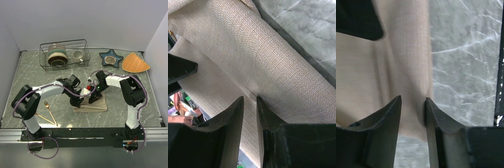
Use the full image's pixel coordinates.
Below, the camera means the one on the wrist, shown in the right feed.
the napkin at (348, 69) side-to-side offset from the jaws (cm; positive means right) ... -7.2
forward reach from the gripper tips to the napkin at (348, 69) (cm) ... 2.8
